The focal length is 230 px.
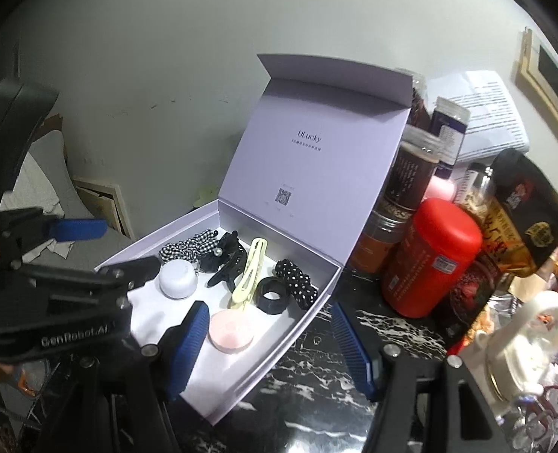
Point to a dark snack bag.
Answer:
[523, 209]

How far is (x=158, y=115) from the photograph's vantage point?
489mm

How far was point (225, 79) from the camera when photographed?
1.328 ft

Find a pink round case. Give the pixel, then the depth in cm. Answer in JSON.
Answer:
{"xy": [231, 331], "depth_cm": 22.9}

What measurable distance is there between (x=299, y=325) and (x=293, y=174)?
0.193 metres

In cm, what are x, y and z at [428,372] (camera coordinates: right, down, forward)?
(5.8, 5.4, 6.1)

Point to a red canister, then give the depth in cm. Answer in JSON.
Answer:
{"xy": [431, 258], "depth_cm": 22.6}

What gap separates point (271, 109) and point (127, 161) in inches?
21.52

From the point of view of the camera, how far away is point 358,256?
32.8 centimetres

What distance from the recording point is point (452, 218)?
0.223 meters

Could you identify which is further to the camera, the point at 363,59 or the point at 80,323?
the point at 363,59

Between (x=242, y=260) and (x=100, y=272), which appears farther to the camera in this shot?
(x=242, y=260)

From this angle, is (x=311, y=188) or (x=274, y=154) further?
(x=274, y=154)

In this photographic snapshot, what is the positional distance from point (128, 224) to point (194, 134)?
1.701 feet

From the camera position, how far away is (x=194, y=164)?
1.773 feet

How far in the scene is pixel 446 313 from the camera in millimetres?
257

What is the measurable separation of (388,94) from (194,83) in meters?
0.404

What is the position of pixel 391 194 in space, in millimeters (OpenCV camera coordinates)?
(150, -45, 280)

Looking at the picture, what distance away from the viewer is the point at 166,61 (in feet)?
1.316

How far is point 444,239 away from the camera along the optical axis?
21.1cm
